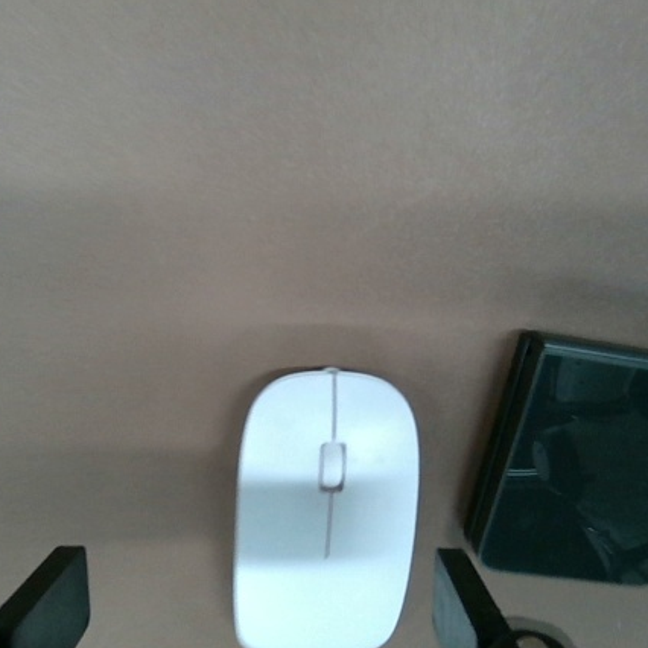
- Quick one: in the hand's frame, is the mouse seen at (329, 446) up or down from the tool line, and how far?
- Up 3.6 cm.
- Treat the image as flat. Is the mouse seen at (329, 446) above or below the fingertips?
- Above.
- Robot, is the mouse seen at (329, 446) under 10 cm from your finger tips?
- Yep.
